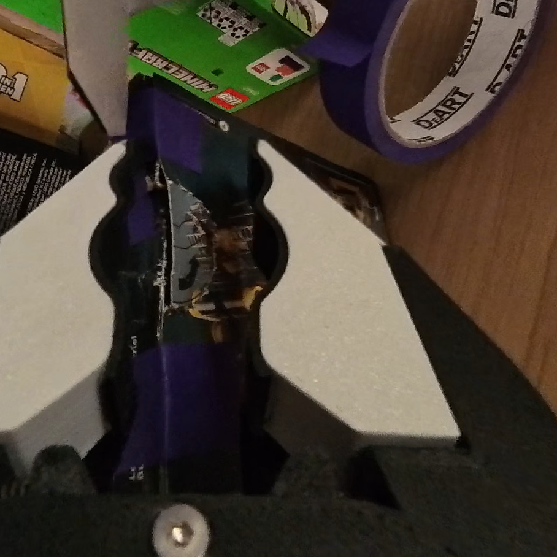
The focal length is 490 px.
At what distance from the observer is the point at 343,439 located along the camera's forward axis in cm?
7.0

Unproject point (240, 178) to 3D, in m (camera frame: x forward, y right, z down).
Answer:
(0.158, -0.014, -0.033)

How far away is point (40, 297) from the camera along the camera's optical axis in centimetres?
7.9

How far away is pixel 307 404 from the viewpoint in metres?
0.072

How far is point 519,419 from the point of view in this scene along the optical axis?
7.5 centimetres

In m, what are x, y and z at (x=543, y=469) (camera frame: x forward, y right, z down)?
(0.071, 0.030, 0.022)

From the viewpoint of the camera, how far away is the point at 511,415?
0.075m

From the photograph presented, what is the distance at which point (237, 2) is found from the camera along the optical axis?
223 mm

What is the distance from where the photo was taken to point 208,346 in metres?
0.134

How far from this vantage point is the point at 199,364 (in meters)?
0.131

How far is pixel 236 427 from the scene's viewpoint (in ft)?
0.446
